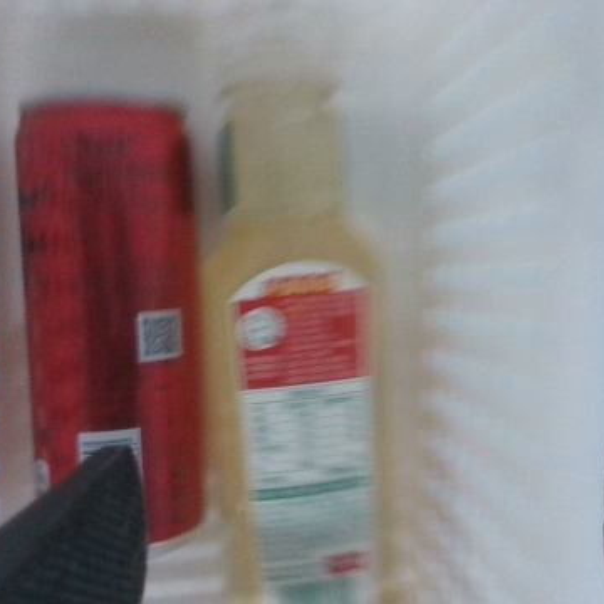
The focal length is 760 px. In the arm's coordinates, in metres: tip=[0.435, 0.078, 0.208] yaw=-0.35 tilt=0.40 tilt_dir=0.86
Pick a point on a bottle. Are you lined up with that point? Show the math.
Bottle: pixel (291, 282)
Where the gripper would land: (311, 402)
Offset right in the image ≈ -0.006 m
Offset up in the image ≈ 0.039 m
Image right, in the arm's axes = (cos(yaw), sin(yaw)) = (cos(-0.35), sin(-0.35)) = (0.939, -0.343)
Image up, in the arm's axes = (-sin(yaw), cos(yaw)) = (0.343, 0.939)
Move = offset right * image right + offset up * image up = -0.006 * (0.939, -0.343) + 0.039 * (0.343, 0.939) = (0.008, 0.039) m
Goal = tip + move = (0.435, 0.078) + (0.008, 0.039) = (0.443, 0.117) m
Distance to move = sqrt(0.008^2 + 0.039^2) = 0.040 m
Lined up (within 0.02 m)? 0.040 >= 0.02, so no
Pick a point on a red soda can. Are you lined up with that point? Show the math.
Red soda can: pixel (104, 161)
Where the gripper would land: (311, 402)
Offset right in the image ≈ -0.061 m
Offset up in the image ≈ 0.077 m
Image right, in the arm's axes = (cos(yaw), sin(yaw)) = (cos(-0.35), sin(-0.35)) = (0.939, -0.343)
Image up, in the arm's axes = (-sin(yaw), cos(yaw)) = (0.343, 0.939)
Move = offset right * image right + offset up * image up = -0.061 * (0.939, -0.343) + 0.077 * (0.343, 0.939) = (-0.031, 0.093) m
Goal = tip + move = (0.435, 0.078) + (-0.031, 0.093) = (0.404, 0.171) m
Distance to move = sqrt((-0.031)^2 + 0.093^2) = 0.098 m
Lined up (within 0.02 m)? 0.098 >= 0.02, so no
